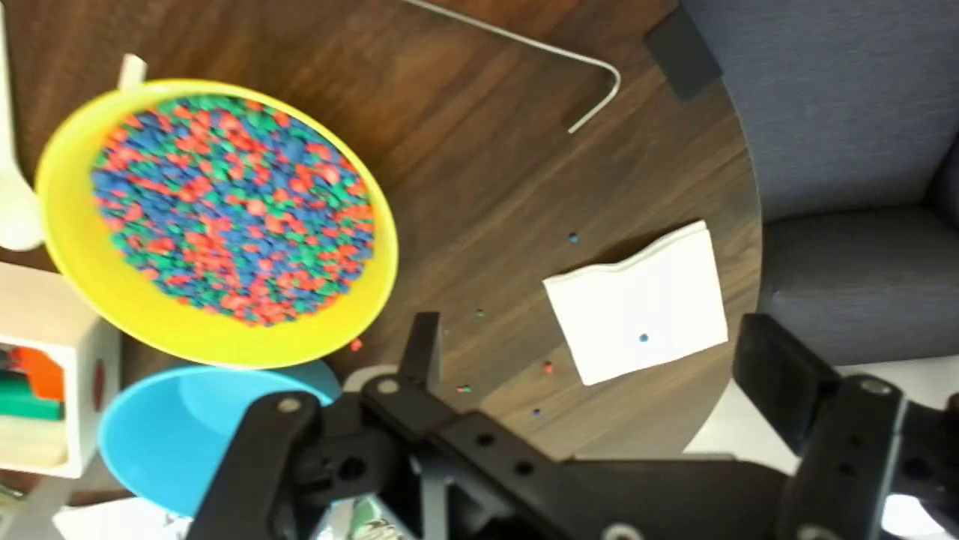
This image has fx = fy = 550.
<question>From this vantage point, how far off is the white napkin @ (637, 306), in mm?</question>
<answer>417 mm</answer>
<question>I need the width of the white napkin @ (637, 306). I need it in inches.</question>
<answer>4.8 in</answer>
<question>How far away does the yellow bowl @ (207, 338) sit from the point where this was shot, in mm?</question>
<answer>338 mm</answer>
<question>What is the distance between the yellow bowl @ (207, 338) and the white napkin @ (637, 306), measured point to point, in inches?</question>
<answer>11.7 in</answer>
